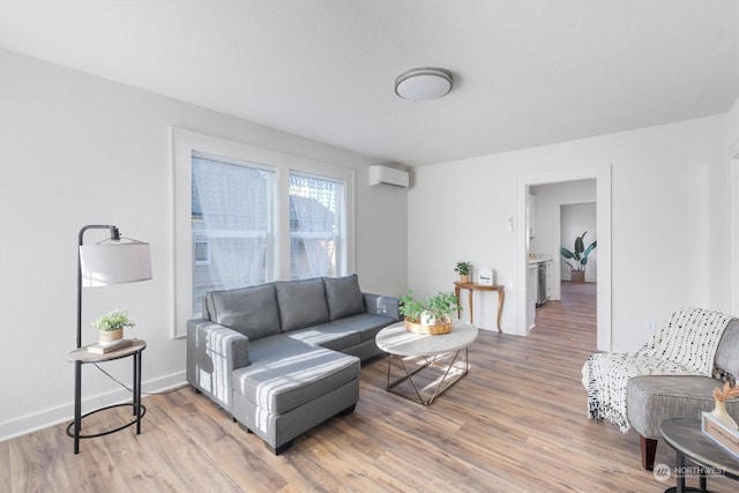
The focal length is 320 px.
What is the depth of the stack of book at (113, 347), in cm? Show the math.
Opposite edges: (86, 350), (133, 342)
Actual size ≈ 30.3 cm
Apparent size = √((133 − 86)² + (350 − 342)²) = 48 px
Depth = focal length × actual size / apparent size = 320 × 30.3 / 48 = 202.0 cm
